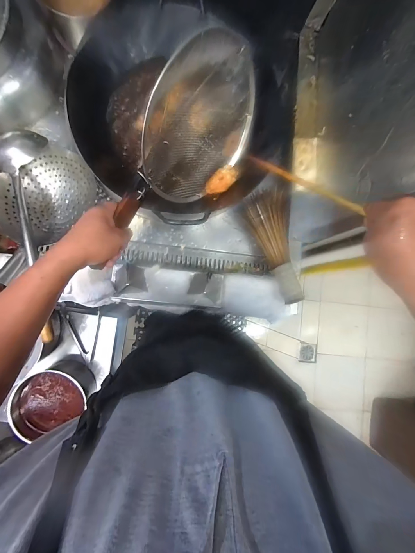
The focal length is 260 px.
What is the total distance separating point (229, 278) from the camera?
0.62 metres

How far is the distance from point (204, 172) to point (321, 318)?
131.7 cm

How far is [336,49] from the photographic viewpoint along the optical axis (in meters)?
0.58

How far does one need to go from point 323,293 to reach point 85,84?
1.47 m

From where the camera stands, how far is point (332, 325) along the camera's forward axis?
1.57 metres

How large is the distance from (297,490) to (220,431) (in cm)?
7.1

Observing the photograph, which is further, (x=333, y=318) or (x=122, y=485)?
(x=333, y=318)

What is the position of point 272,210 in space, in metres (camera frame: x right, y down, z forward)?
(0.161, -0.166, 0.643)

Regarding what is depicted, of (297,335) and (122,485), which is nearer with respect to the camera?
(122,485)

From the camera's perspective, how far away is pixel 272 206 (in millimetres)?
646

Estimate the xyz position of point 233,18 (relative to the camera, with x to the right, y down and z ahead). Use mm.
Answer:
(52, -539, 530)

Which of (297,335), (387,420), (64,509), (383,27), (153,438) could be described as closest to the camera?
(64,509)

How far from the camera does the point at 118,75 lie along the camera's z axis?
554 millimetres

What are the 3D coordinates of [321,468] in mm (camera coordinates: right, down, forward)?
(86, 146, 199)

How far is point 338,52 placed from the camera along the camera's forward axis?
0.58 m

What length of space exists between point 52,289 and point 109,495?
0.791 feet

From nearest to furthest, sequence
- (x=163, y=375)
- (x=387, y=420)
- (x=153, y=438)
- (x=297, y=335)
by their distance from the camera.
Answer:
(x=153, y=438), (x=163, y=375), (x=387, y=420), (x=297, y=335)

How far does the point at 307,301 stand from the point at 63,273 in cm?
150.2

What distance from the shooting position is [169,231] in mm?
688

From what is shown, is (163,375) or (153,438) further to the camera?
(163,375)

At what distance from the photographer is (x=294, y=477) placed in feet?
0.63

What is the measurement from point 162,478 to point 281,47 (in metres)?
0.77

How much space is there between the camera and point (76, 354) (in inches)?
33.46
